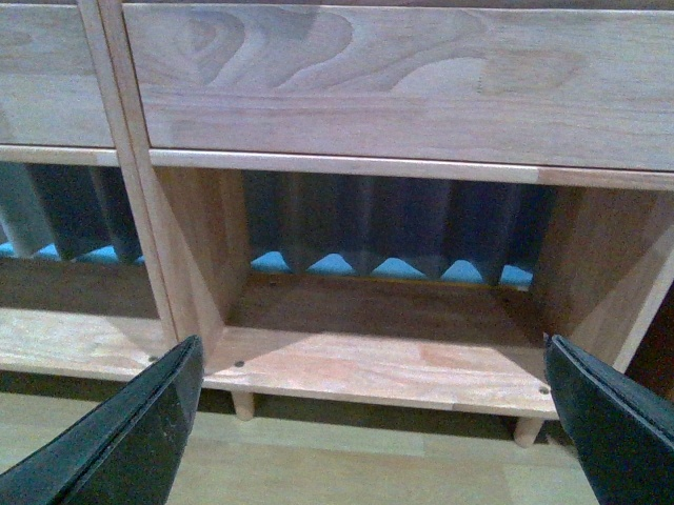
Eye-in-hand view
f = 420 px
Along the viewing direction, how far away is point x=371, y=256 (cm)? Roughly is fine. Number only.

84

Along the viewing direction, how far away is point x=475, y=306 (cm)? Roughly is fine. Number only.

80

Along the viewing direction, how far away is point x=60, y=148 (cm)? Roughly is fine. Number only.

43

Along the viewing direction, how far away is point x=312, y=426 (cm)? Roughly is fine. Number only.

72

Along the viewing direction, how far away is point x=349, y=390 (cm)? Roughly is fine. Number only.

63

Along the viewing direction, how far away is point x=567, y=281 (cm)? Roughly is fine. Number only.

67

